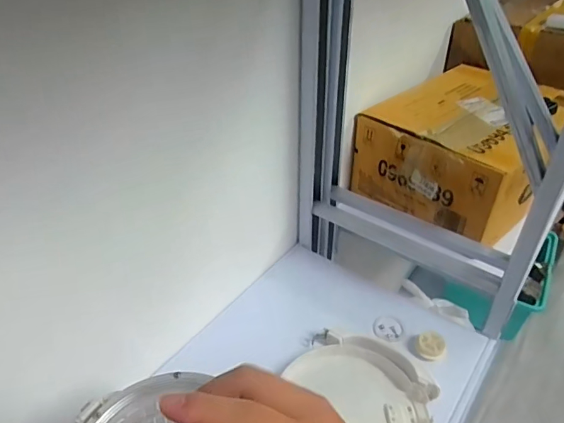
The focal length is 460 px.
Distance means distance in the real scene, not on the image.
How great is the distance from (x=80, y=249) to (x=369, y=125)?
0.622 meters

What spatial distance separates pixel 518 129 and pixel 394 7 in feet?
2.255

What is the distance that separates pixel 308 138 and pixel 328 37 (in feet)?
0.572

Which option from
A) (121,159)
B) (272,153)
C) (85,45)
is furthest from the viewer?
(272,153)

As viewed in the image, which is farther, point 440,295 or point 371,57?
point 440,295

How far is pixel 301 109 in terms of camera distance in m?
0.786

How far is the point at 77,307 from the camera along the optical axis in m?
0.627

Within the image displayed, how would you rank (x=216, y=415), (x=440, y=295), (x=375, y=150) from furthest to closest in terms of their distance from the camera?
(x=440, y=295) → (x=375, y=150) → (x=216, y=415)

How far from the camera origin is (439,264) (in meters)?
0.812

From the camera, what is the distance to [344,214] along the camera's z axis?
0.934m

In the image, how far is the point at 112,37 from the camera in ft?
1.922

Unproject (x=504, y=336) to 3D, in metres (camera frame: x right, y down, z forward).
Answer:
(0.801, 0.450, 1.645)

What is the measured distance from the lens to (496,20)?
605 millimetres

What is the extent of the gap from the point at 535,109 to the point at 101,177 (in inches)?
23.27

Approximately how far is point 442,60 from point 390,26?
0.648 ft

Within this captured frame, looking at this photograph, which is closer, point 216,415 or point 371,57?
point 216,415

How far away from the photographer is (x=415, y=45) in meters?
1.193

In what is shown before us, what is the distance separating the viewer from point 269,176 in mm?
821

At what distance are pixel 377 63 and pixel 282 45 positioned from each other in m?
0.628

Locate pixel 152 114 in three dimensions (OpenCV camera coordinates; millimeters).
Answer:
(-180, -135, 636)

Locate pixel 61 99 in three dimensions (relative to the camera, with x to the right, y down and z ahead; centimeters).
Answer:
(-27.9, -14.2, 57.7)

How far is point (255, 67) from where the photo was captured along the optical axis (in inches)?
26.87
